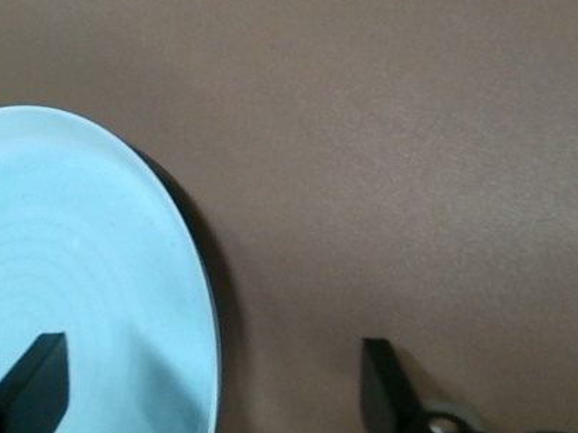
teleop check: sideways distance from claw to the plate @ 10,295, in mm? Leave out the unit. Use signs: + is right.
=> -81
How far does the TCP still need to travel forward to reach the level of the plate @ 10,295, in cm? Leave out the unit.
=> 4
